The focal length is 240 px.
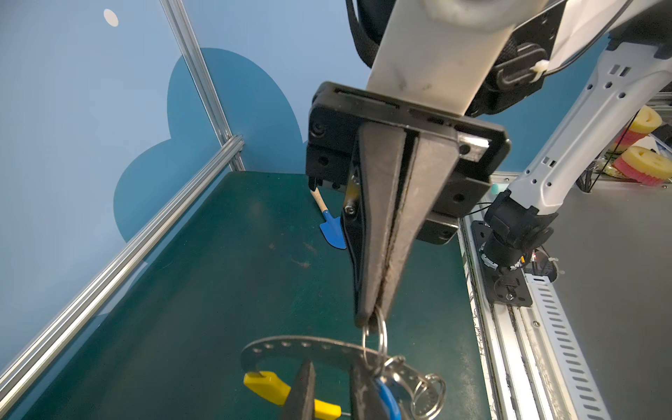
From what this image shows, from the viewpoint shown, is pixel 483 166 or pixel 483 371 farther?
pixel 483 371

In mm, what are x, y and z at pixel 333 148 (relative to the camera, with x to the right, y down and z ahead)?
(1, -38, 127)

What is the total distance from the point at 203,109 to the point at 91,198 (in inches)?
13.37

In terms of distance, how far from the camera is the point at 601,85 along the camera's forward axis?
290mm

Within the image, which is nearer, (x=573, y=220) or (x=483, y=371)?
(x=483, y=371)

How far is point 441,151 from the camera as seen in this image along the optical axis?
10.3cm

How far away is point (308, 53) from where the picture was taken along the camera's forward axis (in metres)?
0.558

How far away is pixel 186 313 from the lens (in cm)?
45.5

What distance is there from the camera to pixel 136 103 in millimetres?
487

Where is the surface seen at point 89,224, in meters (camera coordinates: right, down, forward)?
(-0.454, -0.001, 0.440)

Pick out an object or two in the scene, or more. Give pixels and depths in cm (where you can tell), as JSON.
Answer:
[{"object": "blue toy shovel", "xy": [332, 233], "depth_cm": 55.9}, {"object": "yellow sleeve", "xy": [276, 391], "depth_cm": 10.5}, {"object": "key ring", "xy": [309, 345]}]

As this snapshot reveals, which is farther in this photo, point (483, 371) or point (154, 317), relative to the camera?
point (154, 317)

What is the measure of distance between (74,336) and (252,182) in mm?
483

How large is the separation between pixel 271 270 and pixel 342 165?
0.415 m

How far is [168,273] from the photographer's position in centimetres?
51.9

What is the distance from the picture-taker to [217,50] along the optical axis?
23.14 inches

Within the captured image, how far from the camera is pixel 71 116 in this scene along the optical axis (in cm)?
39.8

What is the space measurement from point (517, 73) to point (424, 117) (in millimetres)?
119
